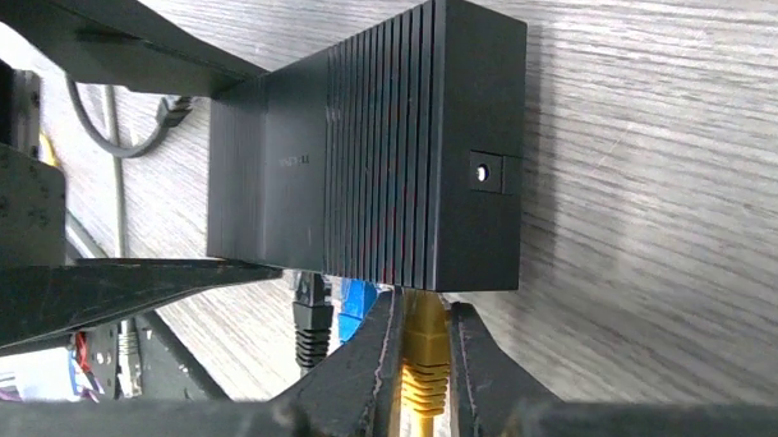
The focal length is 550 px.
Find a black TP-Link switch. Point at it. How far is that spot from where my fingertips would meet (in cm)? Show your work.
Where the fingertips would meet: at (428, 312), depth ≈ 14.9 cm
Black TP-Link switch: at (367, 139), depth ≈ 14.0 cm
Ahead = object depth - fingertip depth = 14.0 - 14.9 = -0.9 cm
Right of the fingertips ≈ -1.5 cm
Down from the fingertips ≈ -4.5 cm
Total distance = sqrt(ahead^2 + right^2 + down^2) = sqrt((-0.9)^2 + (-1.5)^2 + (-4.5)^2) = 4.8 cm
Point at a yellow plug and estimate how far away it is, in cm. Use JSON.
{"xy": [427, 355], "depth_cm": 13.3}
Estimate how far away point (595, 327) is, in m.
0.14
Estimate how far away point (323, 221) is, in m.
0.16
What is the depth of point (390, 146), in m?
0.13
